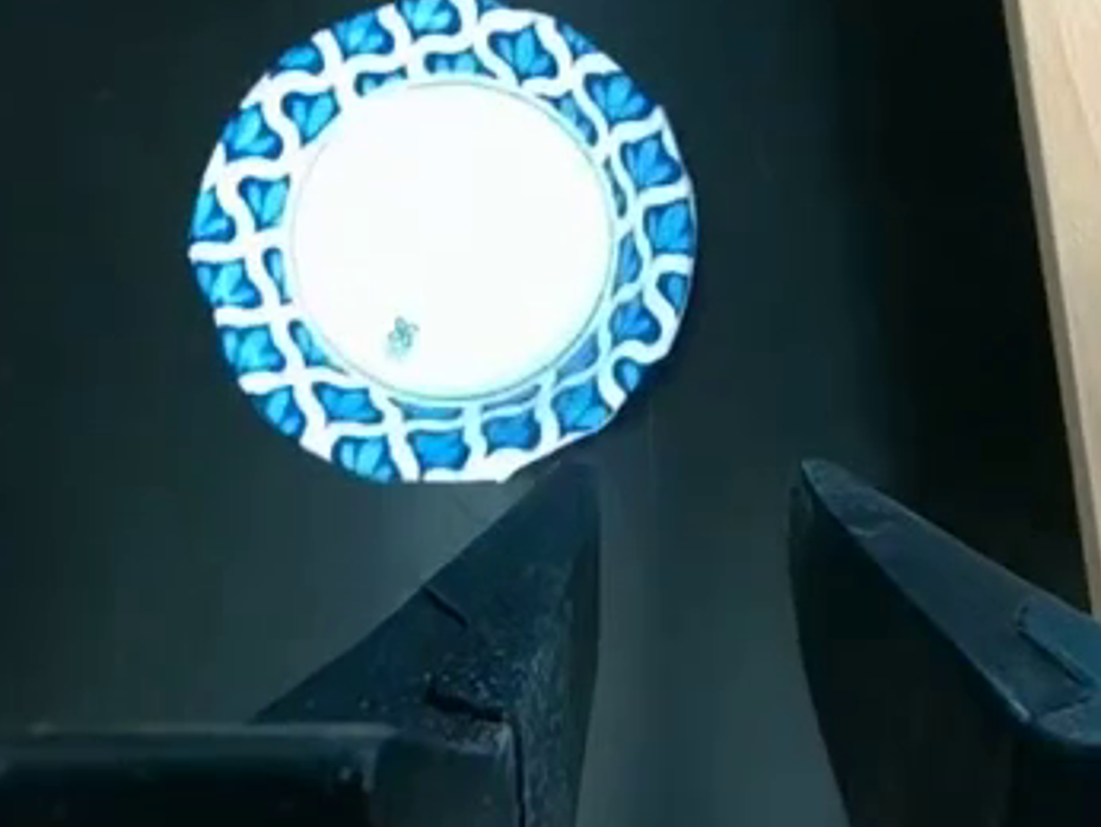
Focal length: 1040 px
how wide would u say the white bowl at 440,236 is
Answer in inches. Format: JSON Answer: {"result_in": 7.2}
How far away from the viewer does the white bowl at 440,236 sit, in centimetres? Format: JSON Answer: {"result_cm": 42.2}
